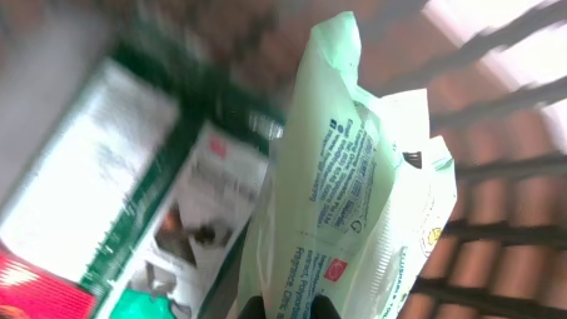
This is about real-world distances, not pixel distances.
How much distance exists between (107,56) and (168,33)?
41 mm

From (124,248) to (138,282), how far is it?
0.022 metres

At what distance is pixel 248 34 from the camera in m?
0.238

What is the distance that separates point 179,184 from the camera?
262 millimetres

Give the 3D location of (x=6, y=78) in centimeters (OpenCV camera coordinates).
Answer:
(-15.7, -4.6, 23.0)

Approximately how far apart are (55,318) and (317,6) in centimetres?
21.6

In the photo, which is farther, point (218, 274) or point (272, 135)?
point (272, 135)

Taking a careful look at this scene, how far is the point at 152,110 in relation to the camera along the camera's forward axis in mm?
260

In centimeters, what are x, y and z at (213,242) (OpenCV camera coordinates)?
(-4.6, 5.4, 26.5)

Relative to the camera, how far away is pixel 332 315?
80 millimetres

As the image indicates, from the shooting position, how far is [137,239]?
24.5 centimetres

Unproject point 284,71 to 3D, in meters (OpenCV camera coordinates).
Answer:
(0.001, -0.054, 0.255)

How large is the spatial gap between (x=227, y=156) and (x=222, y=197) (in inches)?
1.09

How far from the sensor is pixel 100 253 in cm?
23.6

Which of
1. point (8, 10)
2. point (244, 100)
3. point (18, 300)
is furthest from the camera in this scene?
point (244, 100)

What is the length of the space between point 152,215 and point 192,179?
3.4 centimetres

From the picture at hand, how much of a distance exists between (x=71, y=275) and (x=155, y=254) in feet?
0.155

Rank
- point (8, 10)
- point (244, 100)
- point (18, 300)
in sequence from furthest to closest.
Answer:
point (244, 100), point (8, 10), point (18, 300)

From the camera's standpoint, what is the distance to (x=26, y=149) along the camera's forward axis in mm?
228

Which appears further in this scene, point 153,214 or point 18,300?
point 153,214

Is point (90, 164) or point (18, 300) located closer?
point (18, 300)

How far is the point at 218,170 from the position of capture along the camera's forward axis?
0.903 feet

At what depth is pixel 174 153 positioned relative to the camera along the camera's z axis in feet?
0.862
